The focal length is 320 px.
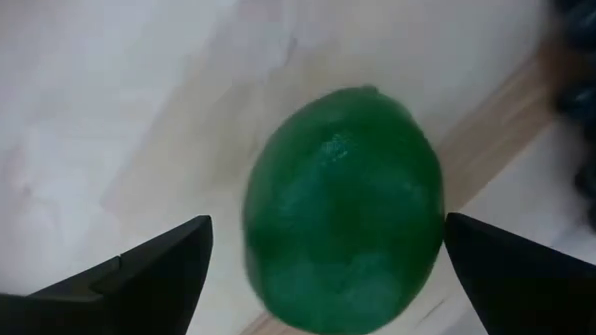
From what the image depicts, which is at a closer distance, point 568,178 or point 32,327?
point 32,327

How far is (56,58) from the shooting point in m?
0.137

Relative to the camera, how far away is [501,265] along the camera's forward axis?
0.080m

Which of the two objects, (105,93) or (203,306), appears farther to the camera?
(203,306)

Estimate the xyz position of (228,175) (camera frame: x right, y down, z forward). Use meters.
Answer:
(-0.032, 0.004, 0.148)

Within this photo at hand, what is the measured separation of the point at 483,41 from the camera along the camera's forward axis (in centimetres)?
13.0

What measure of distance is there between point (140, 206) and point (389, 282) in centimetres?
11.7

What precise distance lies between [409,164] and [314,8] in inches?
2.96

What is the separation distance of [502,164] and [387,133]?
0.078 meters

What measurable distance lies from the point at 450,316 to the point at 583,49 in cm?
12.9

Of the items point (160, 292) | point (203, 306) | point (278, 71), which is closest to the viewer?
point (160, 292)

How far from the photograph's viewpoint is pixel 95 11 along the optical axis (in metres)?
0.132

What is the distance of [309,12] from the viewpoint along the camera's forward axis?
130 mm

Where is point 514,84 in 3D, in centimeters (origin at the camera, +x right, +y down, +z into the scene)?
(9.0, -3.4, 13.4)

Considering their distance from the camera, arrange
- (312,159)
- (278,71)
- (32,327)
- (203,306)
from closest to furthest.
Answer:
(32,327), (312,159), (278,71), (203,306)

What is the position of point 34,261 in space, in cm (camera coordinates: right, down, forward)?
(-13.4, 4.8, 16.3)

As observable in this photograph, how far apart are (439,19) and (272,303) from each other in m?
0.125

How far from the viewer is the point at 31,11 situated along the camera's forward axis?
0.133 meters

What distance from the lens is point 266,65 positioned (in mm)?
135

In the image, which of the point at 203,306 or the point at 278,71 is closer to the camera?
the point at 278,71

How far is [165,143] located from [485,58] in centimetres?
14.1

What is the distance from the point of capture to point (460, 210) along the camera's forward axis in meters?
0.148

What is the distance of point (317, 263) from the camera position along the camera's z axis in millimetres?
99
